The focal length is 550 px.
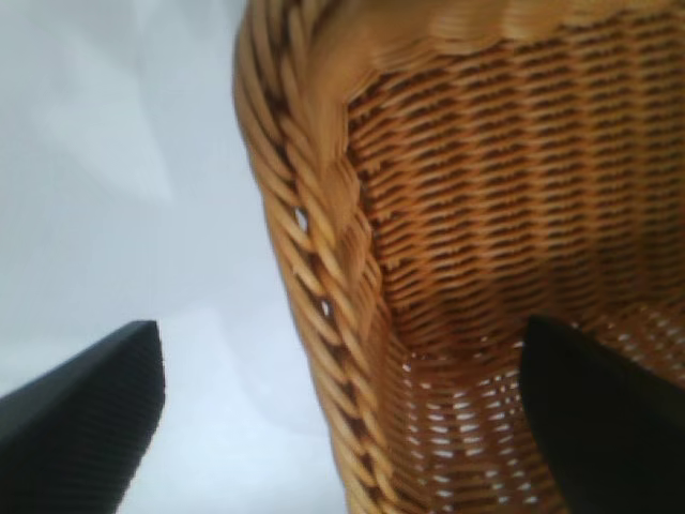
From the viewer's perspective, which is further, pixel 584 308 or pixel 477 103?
pixel 584 308

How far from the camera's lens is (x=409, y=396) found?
0.217m

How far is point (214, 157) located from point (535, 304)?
14.4cm

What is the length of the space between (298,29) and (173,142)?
107 mm

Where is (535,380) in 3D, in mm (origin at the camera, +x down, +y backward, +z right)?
(29, -116, 39)

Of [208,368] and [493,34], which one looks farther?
[208,368]

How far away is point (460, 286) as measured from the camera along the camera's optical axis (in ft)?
0.730

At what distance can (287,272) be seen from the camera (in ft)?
0.423

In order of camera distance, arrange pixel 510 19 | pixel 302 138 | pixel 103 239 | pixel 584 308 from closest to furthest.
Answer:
1. pixel 302 138
2. pixel 510 19
3. pixel 103 239
4. pixel 584 308

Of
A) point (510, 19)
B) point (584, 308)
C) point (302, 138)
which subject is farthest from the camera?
point (584, 308)

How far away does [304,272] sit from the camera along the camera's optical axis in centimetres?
12.8

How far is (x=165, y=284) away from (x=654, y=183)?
20.0cm

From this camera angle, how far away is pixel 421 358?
232mm

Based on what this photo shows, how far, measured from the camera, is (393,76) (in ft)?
0.635

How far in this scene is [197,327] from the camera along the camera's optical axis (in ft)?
0.750

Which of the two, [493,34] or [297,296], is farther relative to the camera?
[493,34]

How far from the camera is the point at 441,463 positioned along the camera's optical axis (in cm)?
19.9

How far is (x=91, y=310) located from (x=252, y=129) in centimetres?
14.0

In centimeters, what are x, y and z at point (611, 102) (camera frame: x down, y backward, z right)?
(-5.3, -21.2, 10.0)

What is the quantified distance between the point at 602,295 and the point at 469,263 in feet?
0.209

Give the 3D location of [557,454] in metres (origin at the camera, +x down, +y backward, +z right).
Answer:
(0.041, -0.108, 0.040)

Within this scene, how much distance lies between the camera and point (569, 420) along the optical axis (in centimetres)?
10.3

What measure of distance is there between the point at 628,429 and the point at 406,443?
124mm
